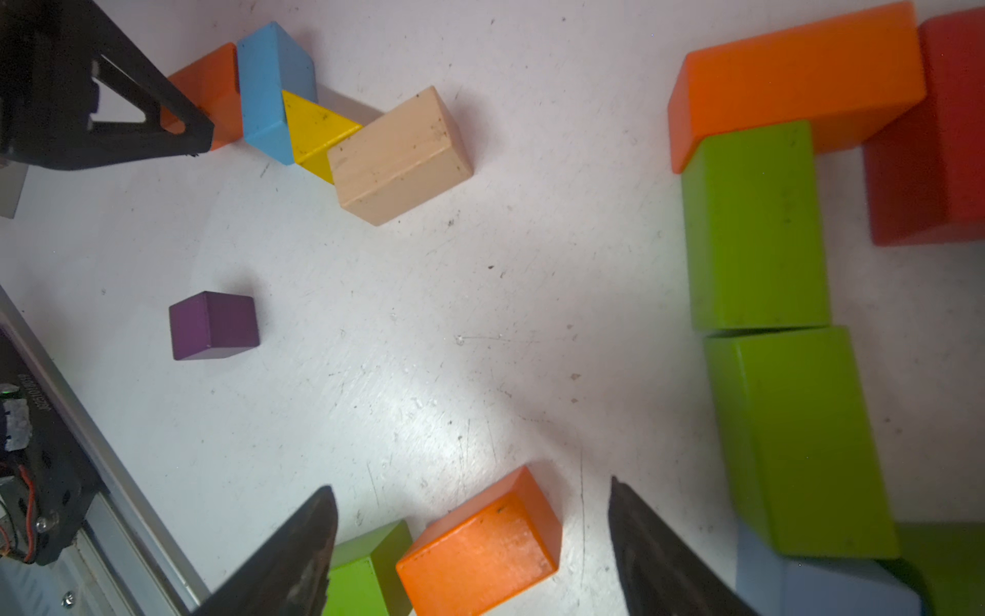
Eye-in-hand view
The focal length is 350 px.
### Quick one: lateral offset from the jaws to the orange brick at (794, 75)? Answer in m. Digits only. Use signs: + is right.
+0.103

### What's the along-axis gap between the gripper tips and the orange brick at (794, 75)? Answer in m. Digits only.
0.071

### What lateral offset do the fingertips have to make up to be aligned with the green block at (362, 570)? Answer in m. Digits only. Use signs: + is right.
-0.049

### Along the direction of approach, how far does the green block at (362, 570) lie ahead of the tips? Answer in m. Digits only.
0.021

### In the eye-in-hand camera, how far vertically is the orange brick at (794, 75) from the gripper's approach line? Answer in m. Digits only. Count up as positive.
+0.101

